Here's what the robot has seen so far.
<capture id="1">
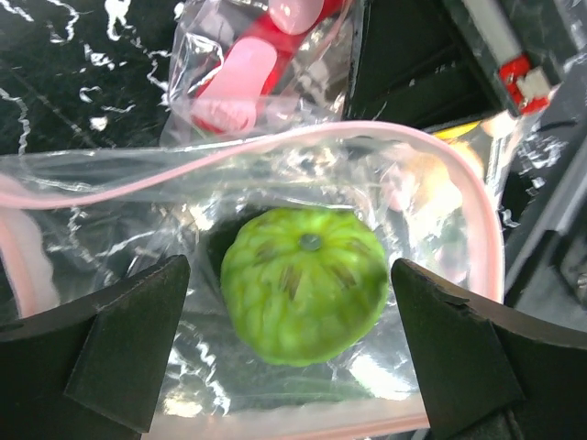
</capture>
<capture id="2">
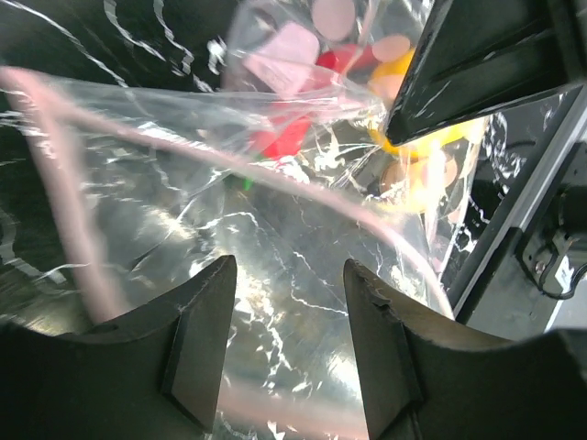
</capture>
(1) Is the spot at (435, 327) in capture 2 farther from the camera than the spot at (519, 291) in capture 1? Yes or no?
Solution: no
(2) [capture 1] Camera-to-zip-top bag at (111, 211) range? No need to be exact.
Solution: 0.17 m
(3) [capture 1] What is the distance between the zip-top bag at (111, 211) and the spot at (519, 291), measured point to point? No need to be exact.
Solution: 0.31 m
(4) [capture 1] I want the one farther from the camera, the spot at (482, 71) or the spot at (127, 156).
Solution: the spot at (127, 156)
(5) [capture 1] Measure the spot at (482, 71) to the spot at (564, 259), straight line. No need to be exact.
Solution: 0.28 m
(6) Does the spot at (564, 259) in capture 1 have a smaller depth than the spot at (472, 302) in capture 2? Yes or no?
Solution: yes
